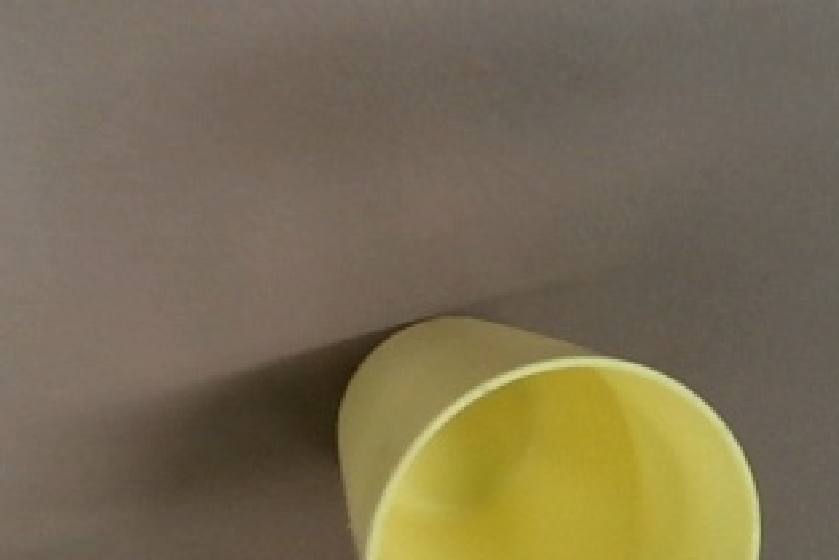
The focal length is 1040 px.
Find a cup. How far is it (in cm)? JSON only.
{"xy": [545, 488], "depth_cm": 25.7}
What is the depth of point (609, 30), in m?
0.249
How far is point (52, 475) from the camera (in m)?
0.254
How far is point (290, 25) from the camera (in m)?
0.239
